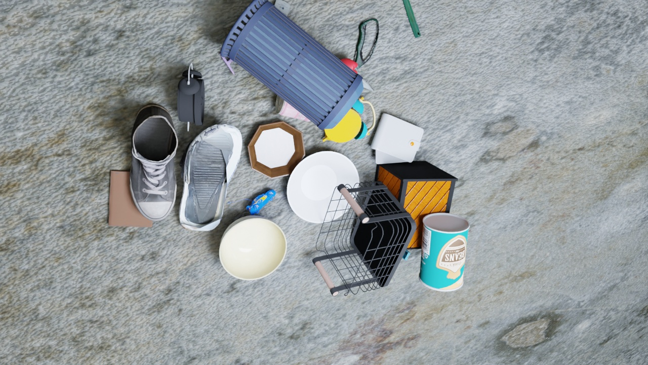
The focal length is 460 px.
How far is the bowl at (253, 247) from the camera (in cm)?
104.8
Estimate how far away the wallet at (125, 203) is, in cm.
96.1
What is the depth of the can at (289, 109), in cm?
97.8
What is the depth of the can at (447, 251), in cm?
103.6
